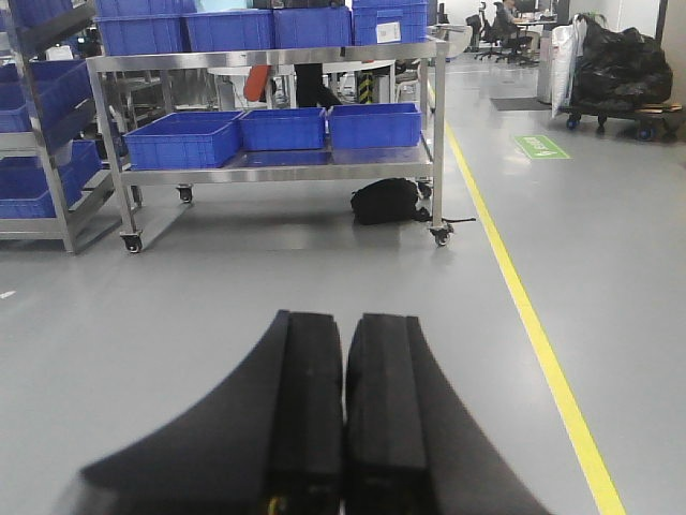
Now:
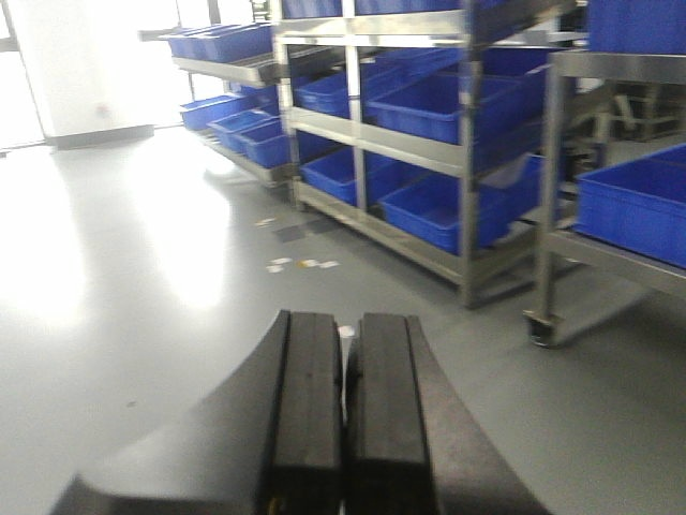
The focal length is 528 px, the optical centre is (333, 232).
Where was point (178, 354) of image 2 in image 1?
[212, 305]
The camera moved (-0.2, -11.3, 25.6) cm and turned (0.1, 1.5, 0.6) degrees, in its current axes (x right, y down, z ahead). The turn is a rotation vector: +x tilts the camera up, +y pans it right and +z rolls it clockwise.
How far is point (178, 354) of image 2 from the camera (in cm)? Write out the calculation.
Same point in image 1: (212, 305)
Lens distortion: small
Corrected for the turn = (212, 305) rotated by (-0.1, -1.5, -0.6) degrees = (198, 308)
Shift in y = 308 - 354 = -46 px
Pixels from centre = 308 - 232 = 76 px
Depth = (focal length * move down - pixels from centre * move ahead) / shift = (528 * (-11.3) - 76 * 25.6) / (-46) = (-5966.4 - 1945.6) / (-46) = -7912 / (-46) = 172.0 cm
